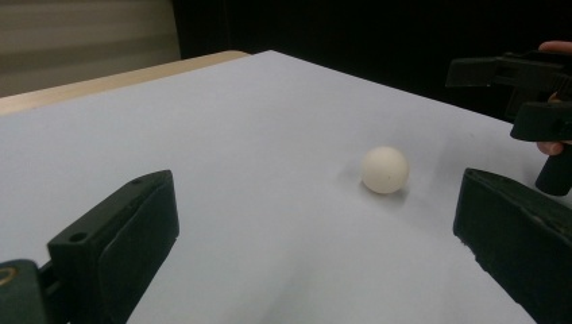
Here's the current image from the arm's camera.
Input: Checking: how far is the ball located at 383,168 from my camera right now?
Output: 23.5 centimetres.
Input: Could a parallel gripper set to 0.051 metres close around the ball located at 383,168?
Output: Yes.
